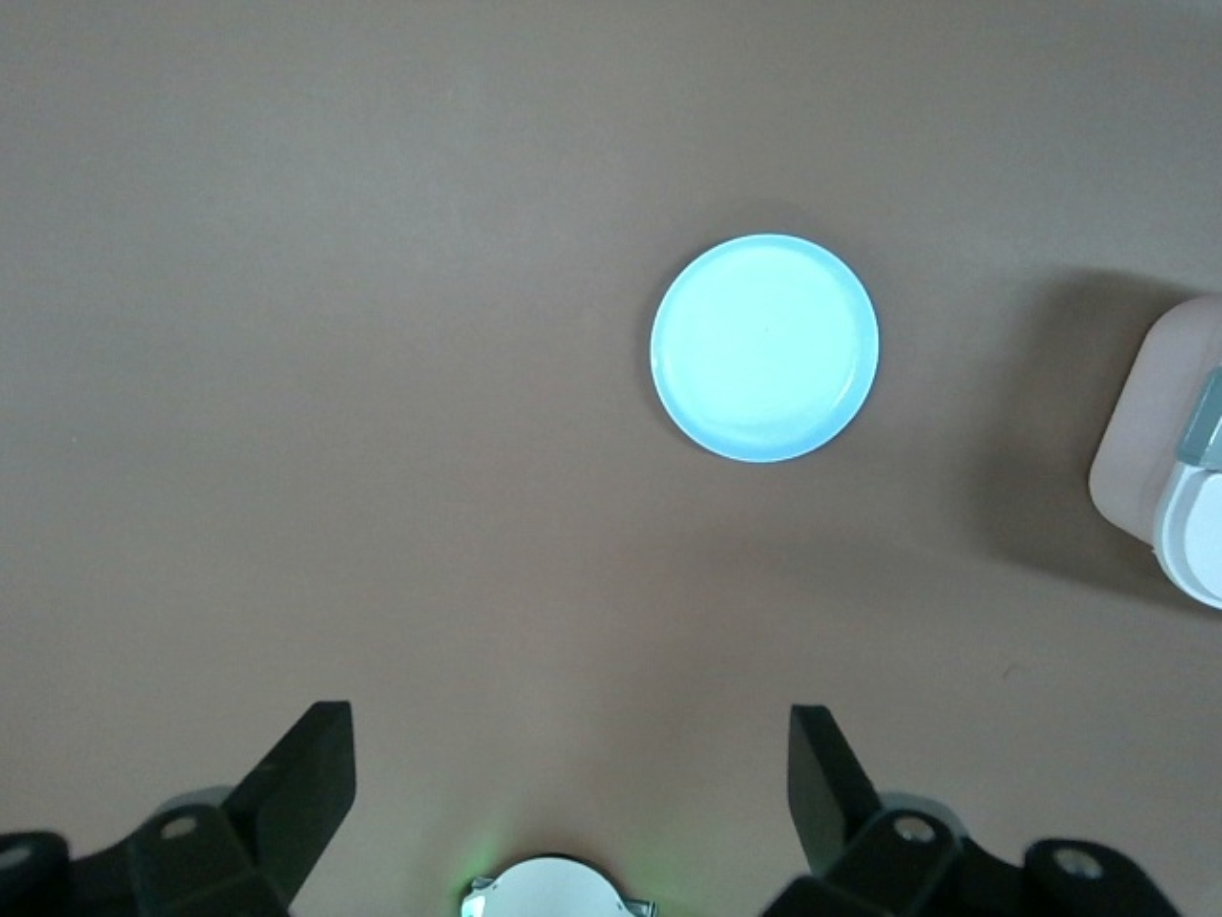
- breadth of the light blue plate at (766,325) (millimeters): 185
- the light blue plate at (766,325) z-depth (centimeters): 61.6
